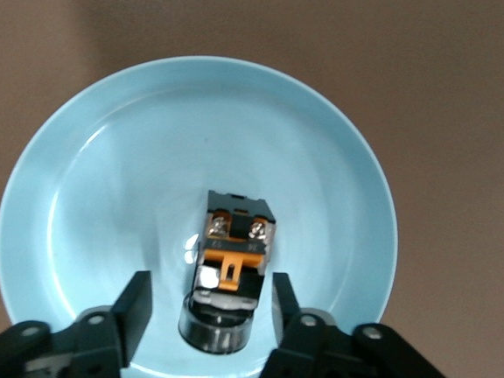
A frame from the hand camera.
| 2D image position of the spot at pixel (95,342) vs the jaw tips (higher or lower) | lower |
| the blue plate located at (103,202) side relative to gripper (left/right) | left |
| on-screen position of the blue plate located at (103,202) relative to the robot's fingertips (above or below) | above |
